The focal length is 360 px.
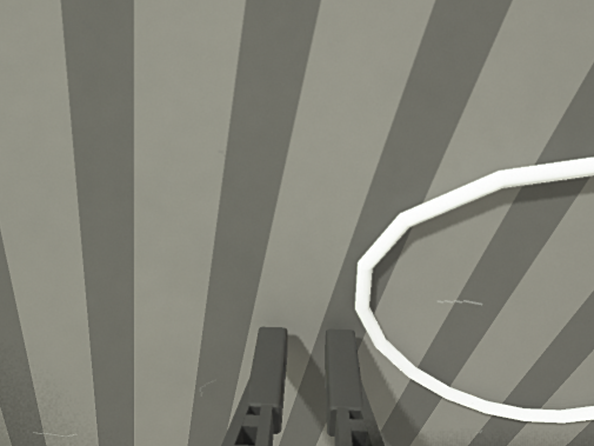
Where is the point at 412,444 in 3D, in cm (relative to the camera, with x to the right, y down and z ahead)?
(4.6, 8.8, 14.3)

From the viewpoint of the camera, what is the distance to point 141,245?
10.0 centimetres

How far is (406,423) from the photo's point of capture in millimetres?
137

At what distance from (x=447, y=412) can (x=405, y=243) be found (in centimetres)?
7.8

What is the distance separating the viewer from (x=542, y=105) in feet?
0.260

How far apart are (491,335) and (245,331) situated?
3.06 inches

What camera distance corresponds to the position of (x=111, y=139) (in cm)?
8.6

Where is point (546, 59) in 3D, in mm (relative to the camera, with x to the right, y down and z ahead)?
(52, -34, 75)

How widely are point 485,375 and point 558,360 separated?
2.3 centimetres

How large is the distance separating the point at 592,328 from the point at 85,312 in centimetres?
15.8

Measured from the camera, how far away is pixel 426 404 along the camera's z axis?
5.16 inches

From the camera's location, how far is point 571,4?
7.0cm

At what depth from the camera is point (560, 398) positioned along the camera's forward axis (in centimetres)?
12.7

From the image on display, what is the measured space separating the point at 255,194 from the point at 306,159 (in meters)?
0.016

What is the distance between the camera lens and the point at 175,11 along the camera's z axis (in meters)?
0.072

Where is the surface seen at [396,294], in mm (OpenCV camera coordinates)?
(30, 21, 106)

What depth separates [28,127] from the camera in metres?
0.085

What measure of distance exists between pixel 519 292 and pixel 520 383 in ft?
0.136
